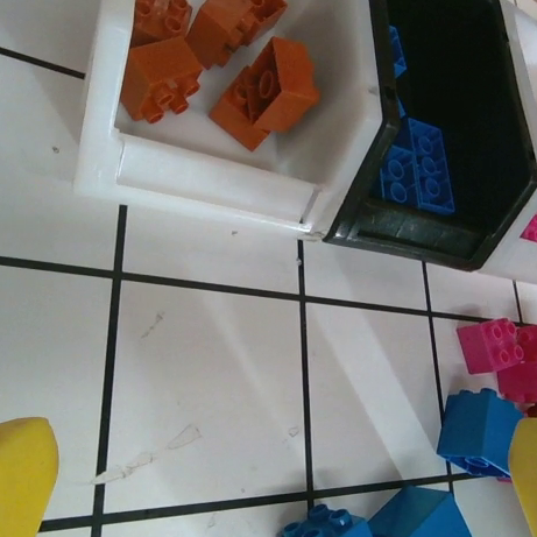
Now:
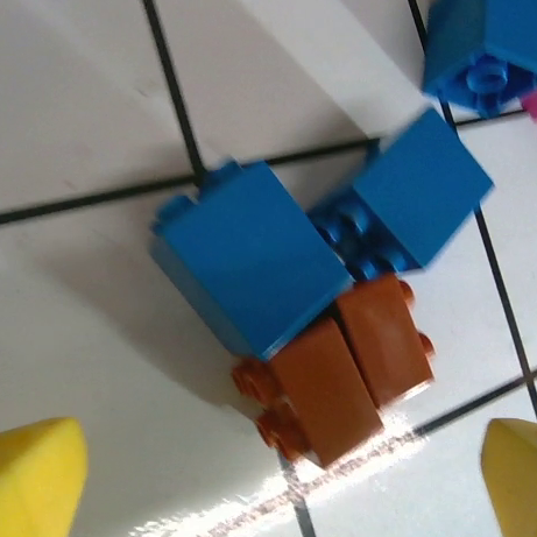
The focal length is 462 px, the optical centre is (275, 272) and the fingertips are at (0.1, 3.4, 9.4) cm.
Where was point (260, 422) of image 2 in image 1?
out of view
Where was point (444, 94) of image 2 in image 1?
[449, 458]
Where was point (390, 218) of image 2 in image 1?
out of view
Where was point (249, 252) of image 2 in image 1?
out of view
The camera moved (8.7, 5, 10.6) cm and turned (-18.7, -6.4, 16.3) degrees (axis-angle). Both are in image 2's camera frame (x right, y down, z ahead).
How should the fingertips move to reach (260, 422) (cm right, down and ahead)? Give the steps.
In image 1: out of view, so can't triangulate
Estimated depth ≈ 12.9 cm
Right of the camera = (x − centre x) × depth / focal length = (260 − 275) × 12.9 / 462 = -0.4 cm
Down from the camera = (y − centre y) × depth / focal length = (422 − 272) × 12.9 / 462 = 4.2 cm
From the fingertips = (right, down, depth) − fingertips = (-0.4, 4.2, 12.9) − (0.1, 3.4, 9.4) = (-0.5, 0.8, 3.5) cm
Between the fingers? no
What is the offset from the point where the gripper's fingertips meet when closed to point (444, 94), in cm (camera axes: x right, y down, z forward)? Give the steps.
In image 1: (449, 458)
Lens distortion: small
Without the rotation = (449, 458) rotated by (18.7, 6.4, -16.3) degrees = (523, 243)
Parallax in y = 243 − 94 = 149 px
Pixels from centre = 243 − 272 = -29 px
Depth = (focal length × move down − pixels from centre × move ahead) / parallax = (462 × 5 − (-29) × 10.6) / 149 = (2310 − (-307.4)) / 149 = 2617.4 / 149 = 17.6 cm
Right of the camera = (x − centre x) × depth / focal length = (444 − 275) × 17.6 / 462 = 6.4 cm
Down from the camera = (y − centre y) × depth / focal length = (94 − 272) × 17.6 / 462 = -6.8 cm
From the fingertips = (right, down, depth) − fingertips = (6.4, -6.8, 17.6) − (0.1, 3.4, 9.4) = (6.3, -10.2, 8.2) cm
Between the fingers? no
